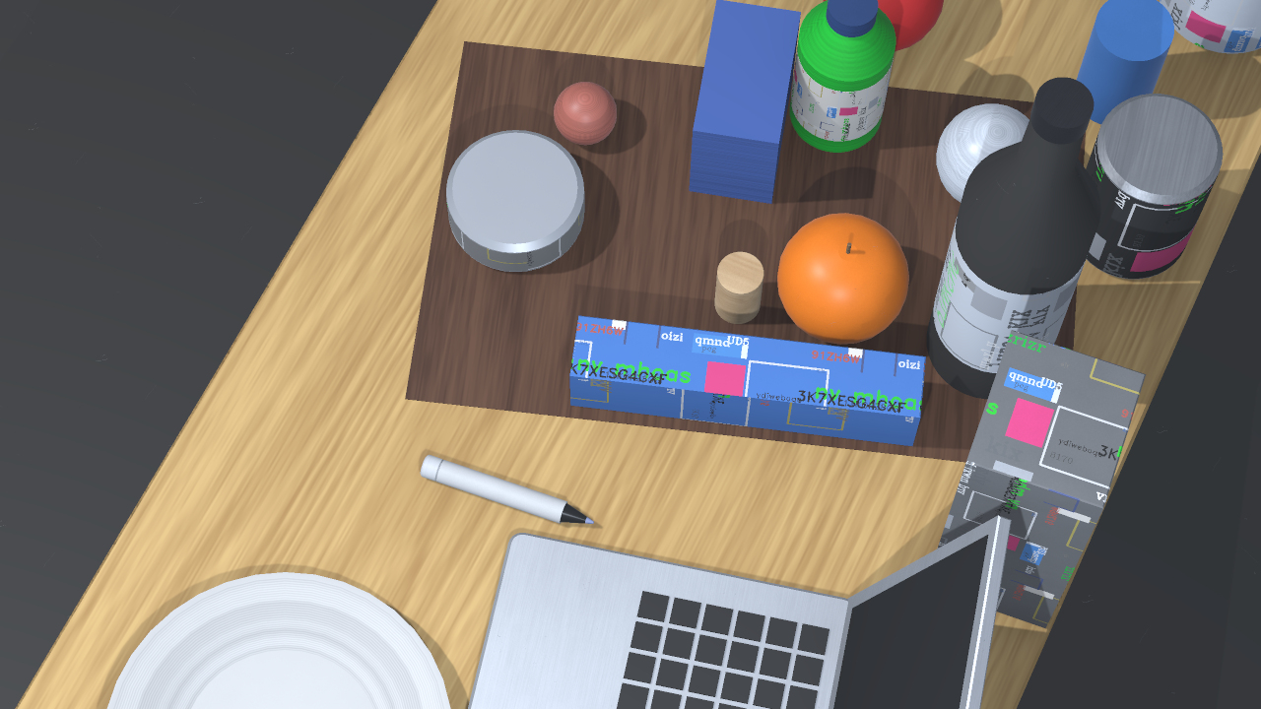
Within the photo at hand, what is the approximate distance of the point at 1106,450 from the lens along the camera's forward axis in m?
1.404

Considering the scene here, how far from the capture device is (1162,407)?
265.3 cm

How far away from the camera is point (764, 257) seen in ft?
5.483

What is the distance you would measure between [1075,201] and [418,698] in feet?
1.531

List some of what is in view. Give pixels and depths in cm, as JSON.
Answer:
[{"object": "box", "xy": [747, 380], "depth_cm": 158.7}, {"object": "cylinder", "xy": [739, 288], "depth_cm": 161.3}]

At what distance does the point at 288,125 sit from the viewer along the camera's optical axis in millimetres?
2772

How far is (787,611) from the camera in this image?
156.6cm

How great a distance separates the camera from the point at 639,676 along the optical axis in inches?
60.96

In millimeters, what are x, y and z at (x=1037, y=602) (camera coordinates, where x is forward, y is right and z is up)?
(1542, 234, -142)

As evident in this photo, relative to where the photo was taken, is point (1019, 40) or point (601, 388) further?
point (1019, 40)

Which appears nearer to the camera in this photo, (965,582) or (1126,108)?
(965,582)

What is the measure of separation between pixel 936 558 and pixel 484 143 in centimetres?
40.5

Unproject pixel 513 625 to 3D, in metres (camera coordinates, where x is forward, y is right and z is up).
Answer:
(1.561, -0.068, -0.158)

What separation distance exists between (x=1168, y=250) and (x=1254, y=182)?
1.169 metres

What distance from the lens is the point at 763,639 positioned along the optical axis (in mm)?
1559

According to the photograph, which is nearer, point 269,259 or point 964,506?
point 964,506

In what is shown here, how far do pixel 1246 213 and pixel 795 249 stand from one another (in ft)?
4.115

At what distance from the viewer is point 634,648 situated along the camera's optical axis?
1556 millimetres
